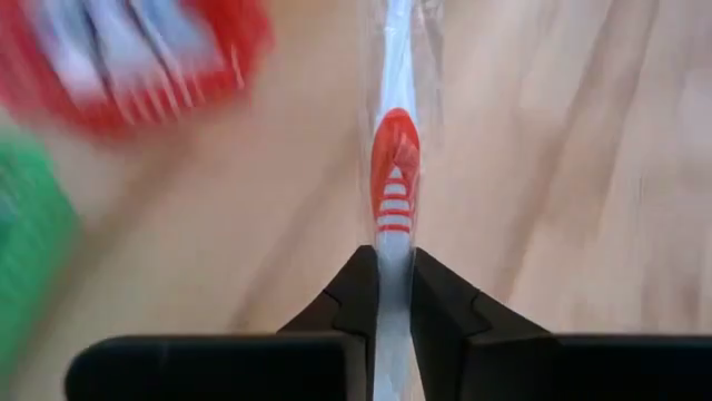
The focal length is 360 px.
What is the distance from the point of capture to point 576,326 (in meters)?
0.228

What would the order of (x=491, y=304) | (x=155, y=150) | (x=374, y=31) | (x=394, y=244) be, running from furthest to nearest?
(x=374, y=31) → (x=155, y=150) → (x=394, y=244) → (x=491, y=304)

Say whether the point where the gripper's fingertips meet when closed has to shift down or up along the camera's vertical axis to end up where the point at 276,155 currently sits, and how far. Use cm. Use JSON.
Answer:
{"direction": "up", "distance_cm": 4.7}

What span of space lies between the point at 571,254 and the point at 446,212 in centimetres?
9.4

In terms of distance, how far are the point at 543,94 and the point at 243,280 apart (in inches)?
9.88

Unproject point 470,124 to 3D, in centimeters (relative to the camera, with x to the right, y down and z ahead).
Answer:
(7.7, -5.5, 24.8)

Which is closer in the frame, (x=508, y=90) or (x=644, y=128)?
(x=508, y=90)

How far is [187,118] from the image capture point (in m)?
0.201

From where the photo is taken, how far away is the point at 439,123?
0.795 ft

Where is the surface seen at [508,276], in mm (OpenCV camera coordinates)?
(94, 46, 225)

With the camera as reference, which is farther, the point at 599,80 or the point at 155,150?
the point at 599,80

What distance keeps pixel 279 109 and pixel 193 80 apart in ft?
0.163

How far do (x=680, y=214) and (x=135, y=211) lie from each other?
37.4 centimetres

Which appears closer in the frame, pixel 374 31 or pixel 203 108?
pixel 203 108

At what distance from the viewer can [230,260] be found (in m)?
0.187

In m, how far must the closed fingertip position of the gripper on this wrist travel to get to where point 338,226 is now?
0.100

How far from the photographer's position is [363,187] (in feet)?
0.711

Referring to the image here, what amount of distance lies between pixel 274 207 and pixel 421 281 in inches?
5.27

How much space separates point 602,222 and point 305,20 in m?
0.249

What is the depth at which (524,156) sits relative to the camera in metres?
0.253

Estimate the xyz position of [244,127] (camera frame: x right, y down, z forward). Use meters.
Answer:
(-0.066, -0.044, 0.208)

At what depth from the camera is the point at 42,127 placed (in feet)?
0.596

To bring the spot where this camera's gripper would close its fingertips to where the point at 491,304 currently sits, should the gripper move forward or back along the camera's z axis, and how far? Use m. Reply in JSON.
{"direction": "back", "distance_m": 0.041}

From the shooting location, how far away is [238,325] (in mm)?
180

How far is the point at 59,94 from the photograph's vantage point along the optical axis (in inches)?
6.77

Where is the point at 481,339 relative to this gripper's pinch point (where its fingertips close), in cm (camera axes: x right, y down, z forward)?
(0.9, 0.2, -5.3)

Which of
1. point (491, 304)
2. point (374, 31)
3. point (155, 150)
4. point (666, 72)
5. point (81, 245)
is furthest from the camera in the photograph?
point (666, 72)
